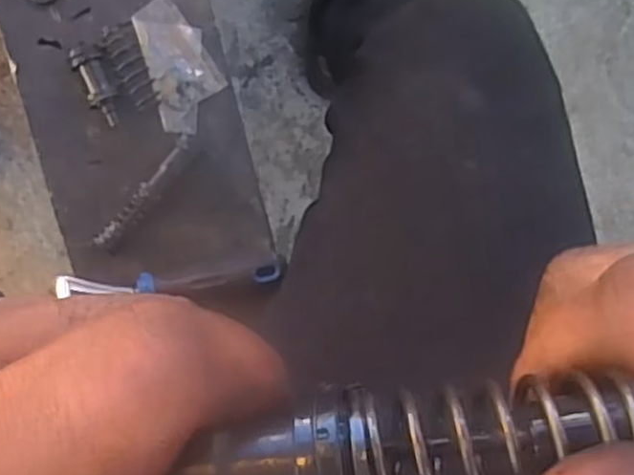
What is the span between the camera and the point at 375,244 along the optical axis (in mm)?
430

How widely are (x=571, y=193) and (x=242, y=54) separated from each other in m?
0.58

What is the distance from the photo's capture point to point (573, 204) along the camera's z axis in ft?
1.54

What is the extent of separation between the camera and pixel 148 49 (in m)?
0.46

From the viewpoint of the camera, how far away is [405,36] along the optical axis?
49.3cm

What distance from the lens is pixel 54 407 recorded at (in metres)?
0.09

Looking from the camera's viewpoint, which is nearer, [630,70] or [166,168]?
[166,168]

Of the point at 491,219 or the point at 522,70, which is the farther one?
the point at 522,70

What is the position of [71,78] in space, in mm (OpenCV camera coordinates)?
(-158, -102, 456)

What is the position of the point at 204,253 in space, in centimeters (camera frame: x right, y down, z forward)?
(-7.6, 1.1, 47.8)

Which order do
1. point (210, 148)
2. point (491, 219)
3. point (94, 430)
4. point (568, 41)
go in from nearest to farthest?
point (94, 430) → point (491, 219) → point (210, 148) → point (568, 41)

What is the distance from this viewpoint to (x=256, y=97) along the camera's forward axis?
38.17 inches

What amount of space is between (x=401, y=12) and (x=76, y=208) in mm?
261

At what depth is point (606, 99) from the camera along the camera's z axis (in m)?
1.06

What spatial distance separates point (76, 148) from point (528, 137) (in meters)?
0.29

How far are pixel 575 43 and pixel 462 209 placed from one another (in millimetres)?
731

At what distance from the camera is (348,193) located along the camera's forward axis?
1.528ft

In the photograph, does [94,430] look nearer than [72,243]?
Yes

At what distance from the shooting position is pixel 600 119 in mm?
1059

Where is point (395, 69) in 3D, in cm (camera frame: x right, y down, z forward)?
(5.0, -10.9, 47.9)

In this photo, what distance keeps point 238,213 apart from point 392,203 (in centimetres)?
10.7

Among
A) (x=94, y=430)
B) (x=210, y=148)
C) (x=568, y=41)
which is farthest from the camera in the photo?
(x=568, y=41)
